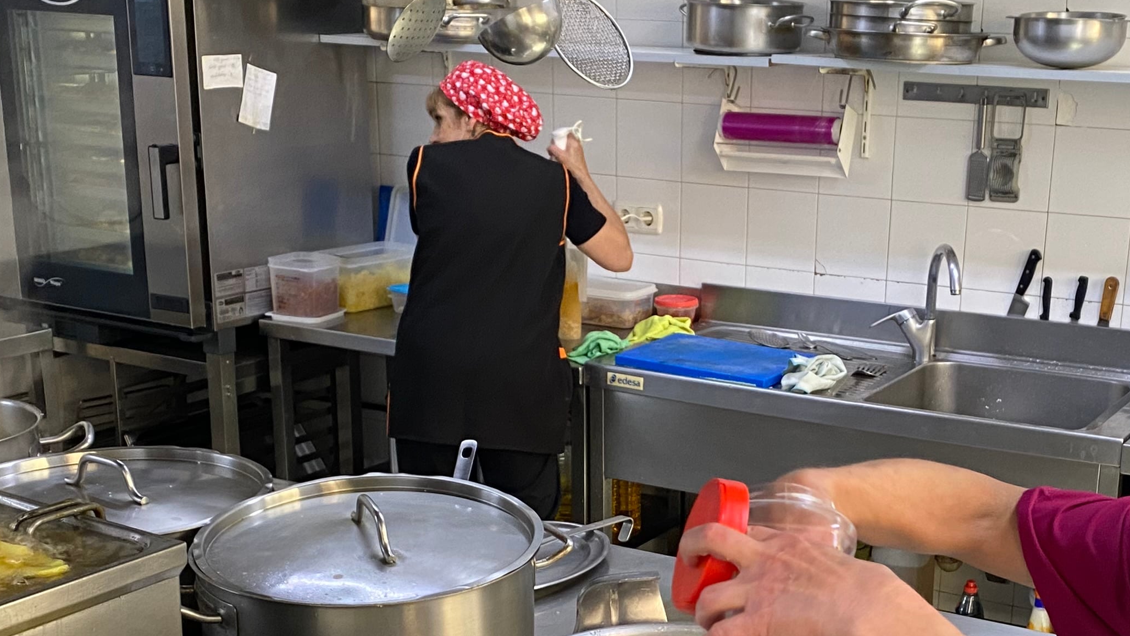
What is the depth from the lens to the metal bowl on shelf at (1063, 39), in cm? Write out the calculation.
Edges: (1013, 39), (1125, 39)
Physical span parallel to the image plane: about 26.3 cm
Apparent span = 1125 - 1013 = 112 px
Focal length: about 1580 px
Distance = focal length * physical span / apparent span = 1580 * 26.3 / 112 = 371.0 cm
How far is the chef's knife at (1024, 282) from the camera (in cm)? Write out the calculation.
Edges: (1037, 249), (1015, 316)
Physical span parallel to the image plane: about 18.8 cm
Apparent span = sqrt((1037 - 1015)^2 + (316 - 249)^2) = 71 px
Distance = focal length * physical span / apparent span = 1580 * 18.8 / 71 = 418.4 cm
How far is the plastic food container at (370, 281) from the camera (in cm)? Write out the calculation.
Edges: (327, 253), (413, 252)
Physical span parallel to the image plane: about 25.8 cm
Apparent span = sqrt((413 - 327)^2 + (253 - 252)^2) = 86 px
Distance = focal length * physical span / apparent span = 1580 * 25.8 / 86 = 474.0 cm
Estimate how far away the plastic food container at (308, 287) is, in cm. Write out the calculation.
Edges: (271, 287), (339, 287)
Physical span parallel to the image plane: about 19.7 cm
Apparent span = 339 - 271 = 68 px
Distance = focal length * physical span / apparent span = 1580 * 19.7 / 68 = 457.7 cm
